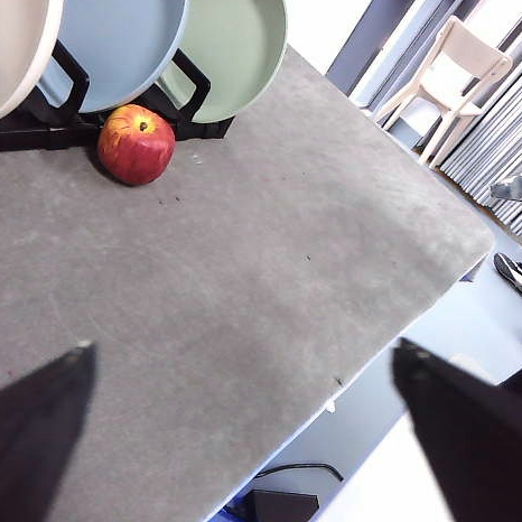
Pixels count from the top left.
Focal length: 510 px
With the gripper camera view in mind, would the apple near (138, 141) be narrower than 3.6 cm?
No.
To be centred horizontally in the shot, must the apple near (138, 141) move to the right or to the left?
Right.
